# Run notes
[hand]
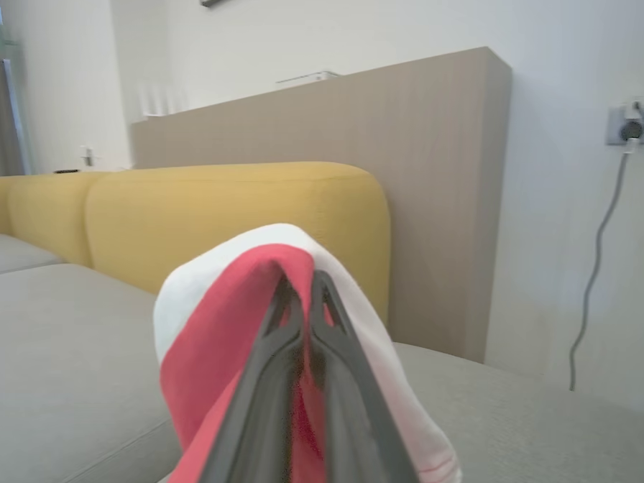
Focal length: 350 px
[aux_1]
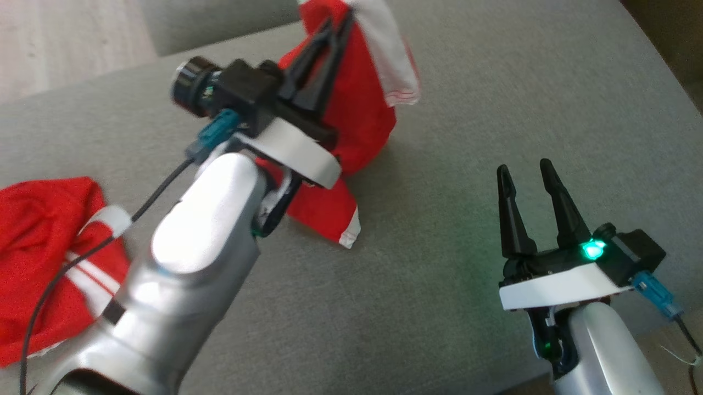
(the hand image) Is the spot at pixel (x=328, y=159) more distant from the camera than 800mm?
Yep
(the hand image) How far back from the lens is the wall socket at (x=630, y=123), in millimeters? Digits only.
752
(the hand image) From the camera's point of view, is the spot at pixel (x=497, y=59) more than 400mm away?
Yep
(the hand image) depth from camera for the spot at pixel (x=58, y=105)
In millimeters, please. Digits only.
2012
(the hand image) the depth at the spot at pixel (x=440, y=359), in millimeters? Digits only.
565
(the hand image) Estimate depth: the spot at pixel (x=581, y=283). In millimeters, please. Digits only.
864
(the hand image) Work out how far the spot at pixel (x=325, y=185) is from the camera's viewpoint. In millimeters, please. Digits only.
675
